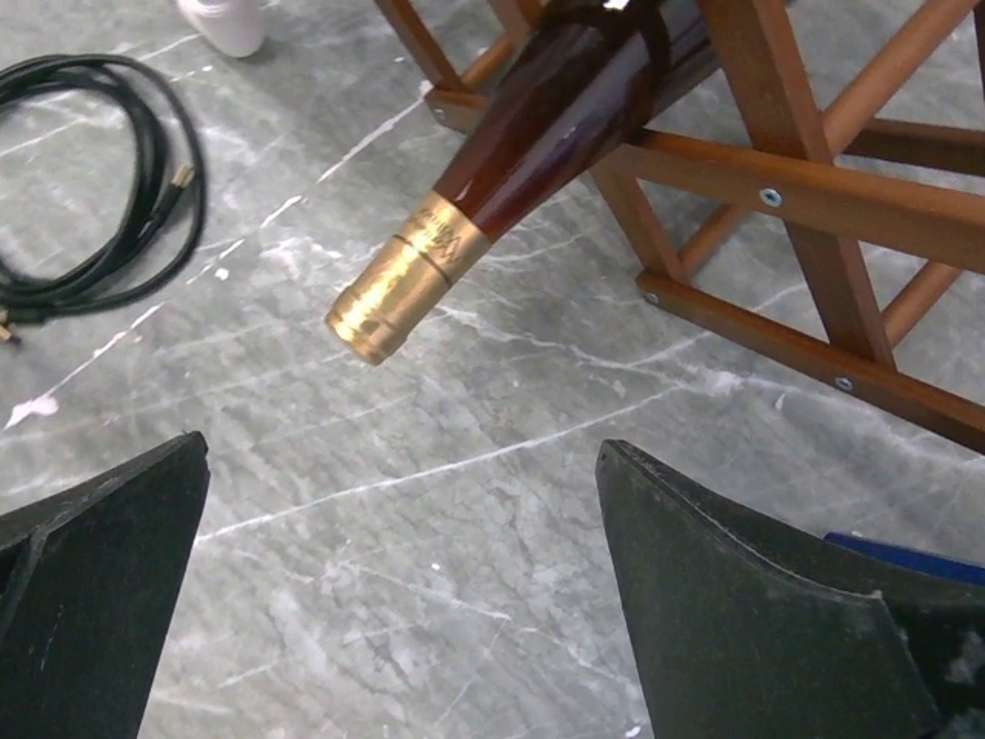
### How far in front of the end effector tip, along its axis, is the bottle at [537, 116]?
Roughly 13.2 centimetres ahead of the tips.

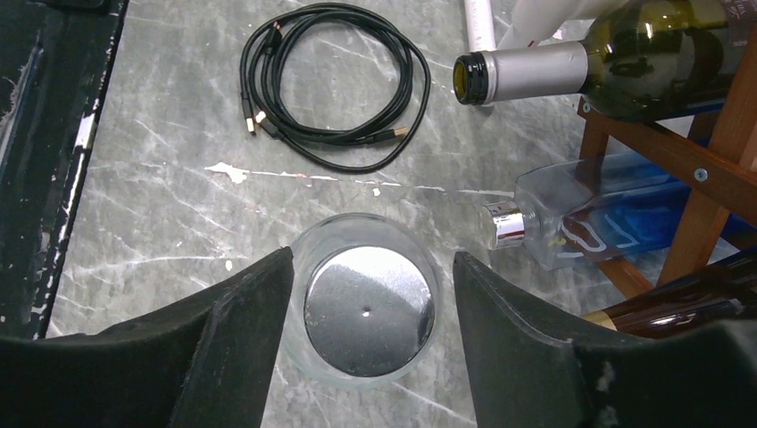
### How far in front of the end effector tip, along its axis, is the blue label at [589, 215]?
Roughly 8.5 centimetres ahead of the tips.

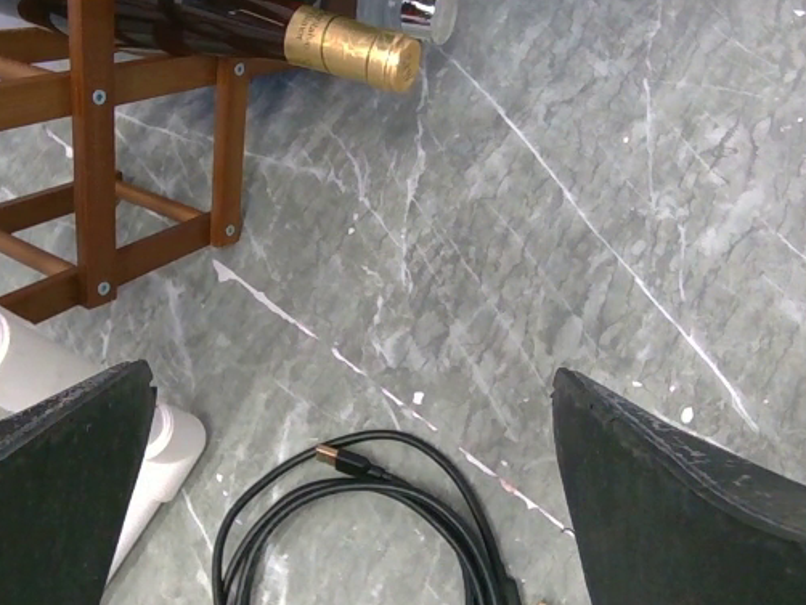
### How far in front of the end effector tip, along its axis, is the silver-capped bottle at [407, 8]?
Roughly 30.9 centimetres ahead of the tips.

